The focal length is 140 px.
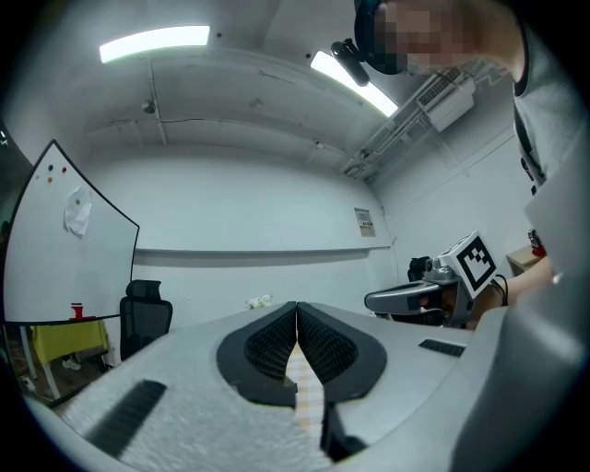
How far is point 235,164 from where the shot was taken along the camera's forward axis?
1763mm

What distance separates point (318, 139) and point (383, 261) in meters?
2.41

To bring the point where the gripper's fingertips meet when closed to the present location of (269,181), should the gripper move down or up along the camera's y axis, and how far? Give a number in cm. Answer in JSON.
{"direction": "up", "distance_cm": 80.0}

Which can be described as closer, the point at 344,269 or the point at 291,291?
the point at 291,291

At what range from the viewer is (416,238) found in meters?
1.99

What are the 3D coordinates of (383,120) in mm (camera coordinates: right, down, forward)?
(1490, -1905, 1697)

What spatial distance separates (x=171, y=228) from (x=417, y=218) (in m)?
3.58

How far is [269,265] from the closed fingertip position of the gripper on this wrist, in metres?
1.58

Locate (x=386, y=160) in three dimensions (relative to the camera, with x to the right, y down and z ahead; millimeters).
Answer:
(1938, -1546, 2424)

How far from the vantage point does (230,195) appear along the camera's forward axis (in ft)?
5.18

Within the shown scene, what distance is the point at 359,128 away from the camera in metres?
1.94

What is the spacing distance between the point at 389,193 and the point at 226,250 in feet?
10.16

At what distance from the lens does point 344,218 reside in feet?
7.14

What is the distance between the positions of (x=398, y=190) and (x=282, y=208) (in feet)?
7.67

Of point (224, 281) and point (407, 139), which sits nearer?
point (224, 281)

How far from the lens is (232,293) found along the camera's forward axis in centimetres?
136.3

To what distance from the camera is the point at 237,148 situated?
187.3 cm

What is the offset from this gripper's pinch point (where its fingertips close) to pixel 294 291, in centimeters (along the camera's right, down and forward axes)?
(-1.2, 65.7, 151.6)

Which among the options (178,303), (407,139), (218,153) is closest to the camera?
(178,303)

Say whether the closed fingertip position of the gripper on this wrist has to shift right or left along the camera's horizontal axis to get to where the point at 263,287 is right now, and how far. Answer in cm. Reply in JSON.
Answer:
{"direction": "left", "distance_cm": 37.0}

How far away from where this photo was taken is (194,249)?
1.24 meters

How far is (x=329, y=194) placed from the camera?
7.348 ft

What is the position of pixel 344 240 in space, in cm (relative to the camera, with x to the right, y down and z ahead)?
(74.3, 9.4, 201.8)

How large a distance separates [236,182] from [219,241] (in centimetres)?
80.1

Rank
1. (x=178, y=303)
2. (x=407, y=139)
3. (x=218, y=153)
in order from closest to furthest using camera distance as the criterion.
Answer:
(x=178, y=303) < (x=218, y=153) < (x=407, y=139)

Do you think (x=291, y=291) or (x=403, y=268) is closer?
(x=291, y=291)

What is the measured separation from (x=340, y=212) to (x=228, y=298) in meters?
1.99
